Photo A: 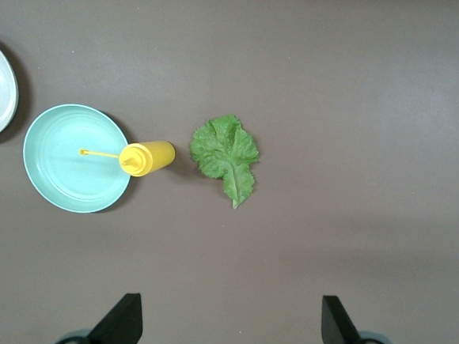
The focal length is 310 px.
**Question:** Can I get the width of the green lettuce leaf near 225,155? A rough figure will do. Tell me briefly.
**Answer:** About 150 mm across.

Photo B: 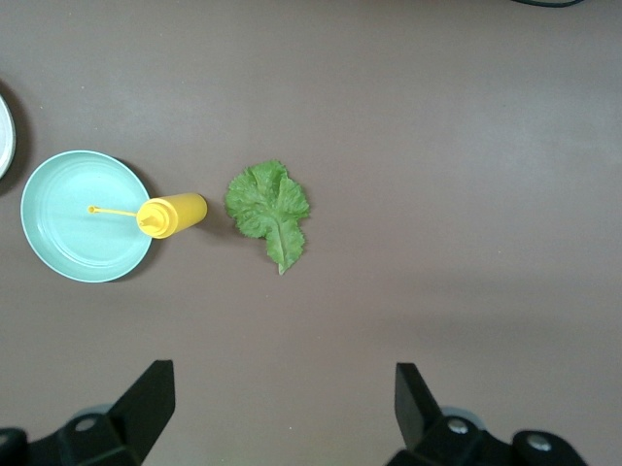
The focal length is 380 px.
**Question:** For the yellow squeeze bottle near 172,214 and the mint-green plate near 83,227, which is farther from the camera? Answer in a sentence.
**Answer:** It's the mint-green plate.

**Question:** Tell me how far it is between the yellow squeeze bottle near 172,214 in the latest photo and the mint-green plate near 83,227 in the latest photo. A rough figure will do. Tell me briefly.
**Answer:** ~241 mm

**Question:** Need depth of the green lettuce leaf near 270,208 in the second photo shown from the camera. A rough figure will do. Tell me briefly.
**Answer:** About 562 mm.

